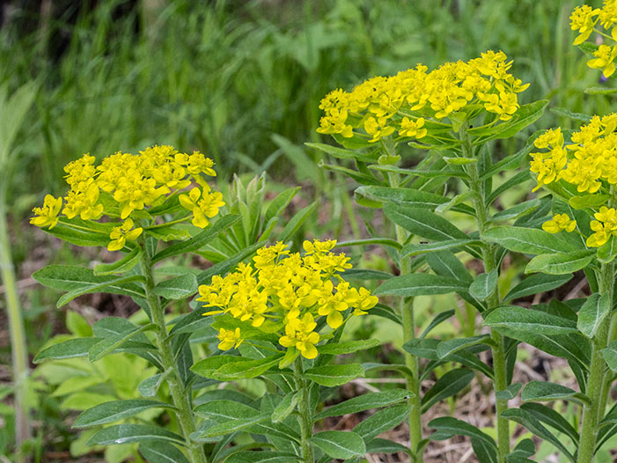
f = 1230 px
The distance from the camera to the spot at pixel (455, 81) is 643 mm.
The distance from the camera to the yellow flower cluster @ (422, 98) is 633 mm.
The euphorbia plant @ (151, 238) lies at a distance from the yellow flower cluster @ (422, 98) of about 163 mm.
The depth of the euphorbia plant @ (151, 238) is 662 mm.
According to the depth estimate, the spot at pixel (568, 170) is 605 mm from the camera.
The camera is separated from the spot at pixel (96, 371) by 980 mm.
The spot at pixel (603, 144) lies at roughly 602 mm from the camera.
